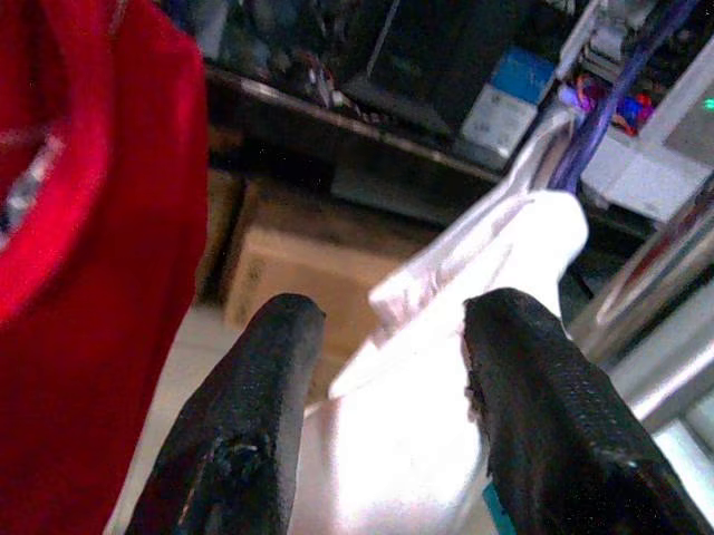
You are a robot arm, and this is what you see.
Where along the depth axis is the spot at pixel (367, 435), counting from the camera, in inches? 3.7
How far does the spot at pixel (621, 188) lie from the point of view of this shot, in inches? 29.5
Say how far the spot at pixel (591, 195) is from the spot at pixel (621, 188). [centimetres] 4.6
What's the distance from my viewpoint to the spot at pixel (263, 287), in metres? 0.817
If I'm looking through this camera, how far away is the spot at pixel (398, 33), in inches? 23.2
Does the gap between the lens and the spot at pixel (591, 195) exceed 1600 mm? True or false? False.
